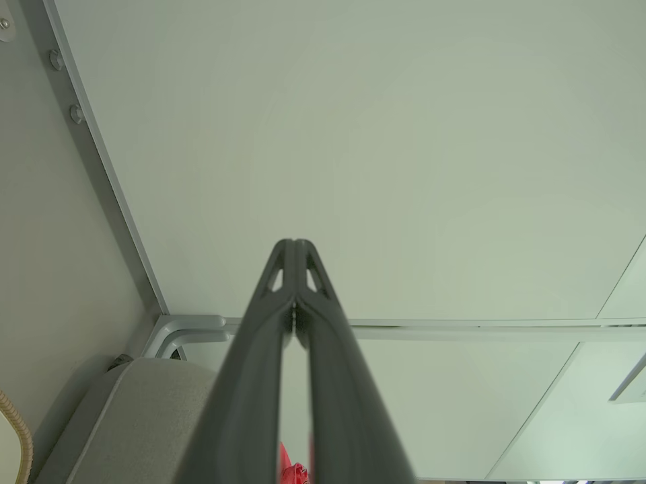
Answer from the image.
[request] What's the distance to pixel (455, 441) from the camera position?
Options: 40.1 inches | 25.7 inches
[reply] 40.1 inches
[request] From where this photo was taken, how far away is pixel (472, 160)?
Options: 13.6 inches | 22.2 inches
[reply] 22.2 inches
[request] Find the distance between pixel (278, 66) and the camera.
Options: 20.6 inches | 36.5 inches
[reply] 20.6 inches
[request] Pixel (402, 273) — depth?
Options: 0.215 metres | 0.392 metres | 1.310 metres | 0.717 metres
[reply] 0.717 metres
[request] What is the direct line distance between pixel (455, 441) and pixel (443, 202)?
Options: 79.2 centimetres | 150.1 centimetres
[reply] 79.2 centimetres
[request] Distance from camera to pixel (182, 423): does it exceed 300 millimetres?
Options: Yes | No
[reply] Yes
